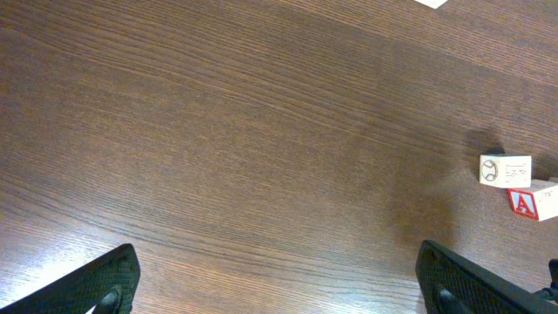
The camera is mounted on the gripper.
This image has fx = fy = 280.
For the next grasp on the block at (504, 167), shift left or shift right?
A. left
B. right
B. right
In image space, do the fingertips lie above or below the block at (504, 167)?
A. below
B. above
A. below
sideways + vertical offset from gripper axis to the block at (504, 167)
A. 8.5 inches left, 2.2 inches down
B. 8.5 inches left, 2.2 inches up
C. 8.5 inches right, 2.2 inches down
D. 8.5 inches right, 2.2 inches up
C. 8.5 inches right, 2.2 inches down
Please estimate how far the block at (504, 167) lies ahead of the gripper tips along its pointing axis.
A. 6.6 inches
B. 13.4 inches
A. 6.6 inches
